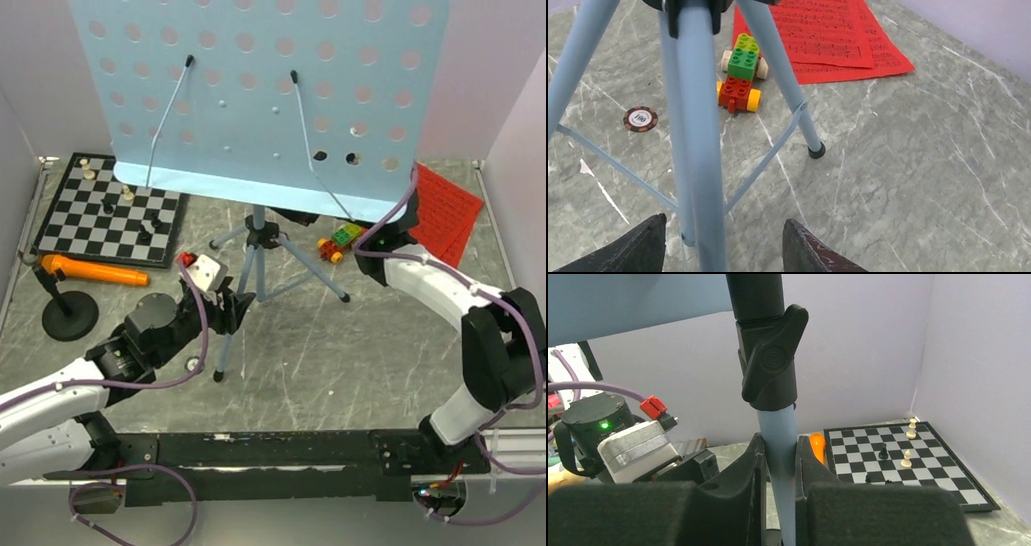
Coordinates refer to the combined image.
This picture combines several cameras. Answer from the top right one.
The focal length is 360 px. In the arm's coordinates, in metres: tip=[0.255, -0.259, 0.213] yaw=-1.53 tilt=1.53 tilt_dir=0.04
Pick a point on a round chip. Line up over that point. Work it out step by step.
Round chip: pixel (641, 118)
Where the gripper would land: (721, 241)
Gap right in the image ≈ -0.095 m
Gap up in the image ≈ 0.244 m
Image right, in the arm's axes = (cos(yaw), sin(yaw)) = (cos(-1.53), sin(-1.53)) = (0.041, -0.999)
Image up, in the arm's axes = (-sin(yaw), cos(yaw)) = (0.999, 0.041)
Move = gap right × image right + gap up × image up = -0.095 × (0.041, -0.999) + 0.244 × (0.999, 0.041) = (0.240, 0.105) m
Target = tip + move = (0.255, -0.259) + (0.240, 0.105) = (0.495, -0.154) m
Length of the move = √(0.240² + 0.105²) = 0.262 m
Lined up before the move (within 0.02 m)? 0.262 ≥ 0.02, so no
